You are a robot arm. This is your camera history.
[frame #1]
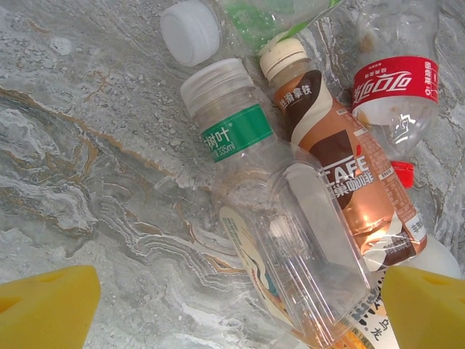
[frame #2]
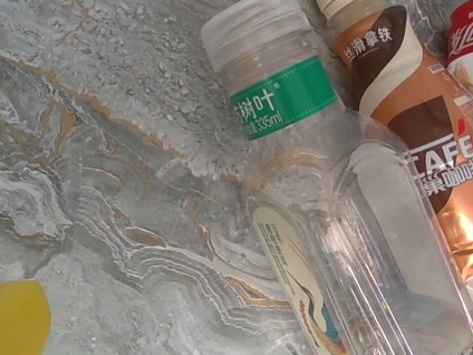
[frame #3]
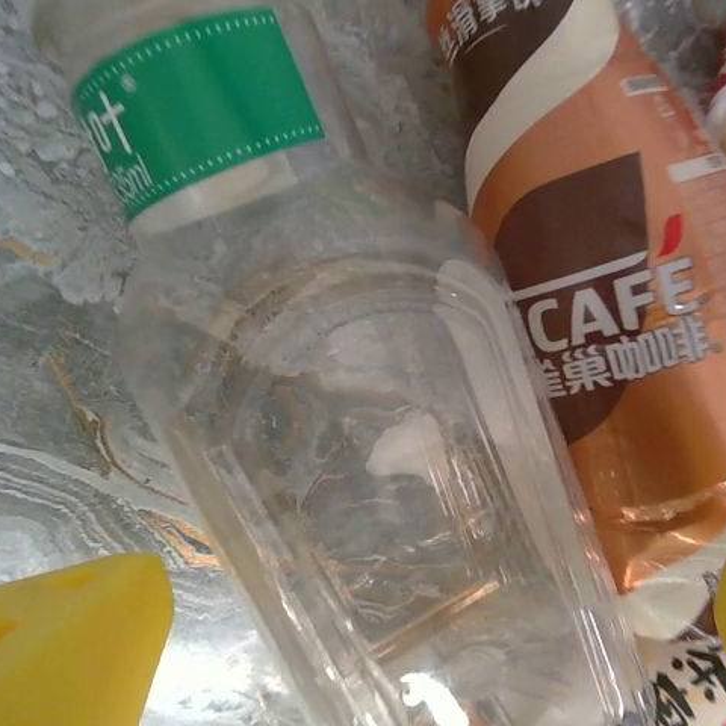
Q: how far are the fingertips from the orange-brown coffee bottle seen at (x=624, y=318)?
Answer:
My estimate: 5.3 centimetres.
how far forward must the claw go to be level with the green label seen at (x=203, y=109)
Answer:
1.5 centimetres along the approach axis.
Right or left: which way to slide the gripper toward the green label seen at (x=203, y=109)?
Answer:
Left, as far as I can tell.
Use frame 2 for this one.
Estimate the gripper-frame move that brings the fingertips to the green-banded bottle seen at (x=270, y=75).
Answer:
Approximately 0.2 centimetres to the right, 2.6 centimetres up and 8.1 centimetres forward.
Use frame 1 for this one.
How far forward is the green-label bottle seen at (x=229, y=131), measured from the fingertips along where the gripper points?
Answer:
Around 7.6 centimetres to go.
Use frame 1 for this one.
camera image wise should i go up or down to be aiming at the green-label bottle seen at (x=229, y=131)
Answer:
Should be up.
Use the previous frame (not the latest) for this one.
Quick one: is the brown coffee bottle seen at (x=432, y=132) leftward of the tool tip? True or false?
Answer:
False.
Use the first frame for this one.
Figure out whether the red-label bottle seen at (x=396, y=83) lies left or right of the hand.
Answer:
Right, that's it.
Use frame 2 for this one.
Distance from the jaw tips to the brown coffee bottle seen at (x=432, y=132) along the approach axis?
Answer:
Approx. 9.8 centimetres.
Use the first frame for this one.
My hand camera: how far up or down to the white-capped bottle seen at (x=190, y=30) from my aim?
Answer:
Moving 7.6 centimetres up aligns it.
